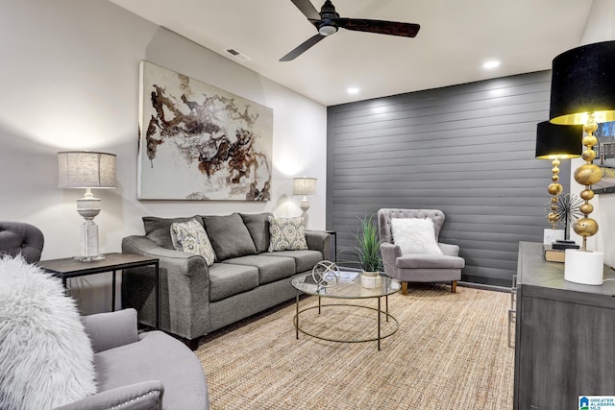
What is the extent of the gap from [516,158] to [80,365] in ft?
15.6

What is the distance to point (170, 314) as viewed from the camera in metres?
2.59

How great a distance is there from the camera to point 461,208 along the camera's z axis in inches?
183

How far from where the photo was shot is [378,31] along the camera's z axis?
2.49m

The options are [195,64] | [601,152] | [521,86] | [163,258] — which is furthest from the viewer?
[521,86]

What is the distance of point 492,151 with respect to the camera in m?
4.45

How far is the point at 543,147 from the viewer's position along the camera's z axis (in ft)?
7.97

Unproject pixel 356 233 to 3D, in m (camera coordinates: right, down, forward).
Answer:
(0.79, 0.47, 5.54)

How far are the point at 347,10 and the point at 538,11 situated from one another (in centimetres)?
161

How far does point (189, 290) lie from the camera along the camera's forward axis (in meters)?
2.48

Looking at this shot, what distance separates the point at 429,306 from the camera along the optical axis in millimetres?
3658

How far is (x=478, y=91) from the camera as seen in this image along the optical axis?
455 cm

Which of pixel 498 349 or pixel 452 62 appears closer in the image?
pixel 498 349

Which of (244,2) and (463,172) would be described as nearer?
(244,2)

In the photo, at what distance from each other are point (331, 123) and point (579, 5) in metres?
3.55

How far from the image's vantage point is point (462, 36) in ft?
11.0

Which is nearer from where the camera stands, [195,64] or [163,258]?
[163,258]

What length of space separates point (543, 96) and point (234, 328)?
172 inches

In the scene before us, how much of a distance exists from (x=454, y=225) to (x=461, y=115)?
150 centimetres

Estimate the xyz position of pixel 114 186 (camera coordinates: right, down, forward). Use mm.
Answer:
(-1407, -133, 2498)

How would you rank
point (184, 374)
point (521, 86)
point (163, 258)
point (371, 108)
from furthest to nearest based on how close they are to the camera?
point (371, 108)
point (521, 86)
point (163, 258)
point (184, 374)

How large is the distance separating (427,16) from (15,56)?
3168 mm

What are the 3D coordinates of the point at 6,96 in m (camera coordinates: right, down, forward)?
(-2.01, -0.73, 2.29)
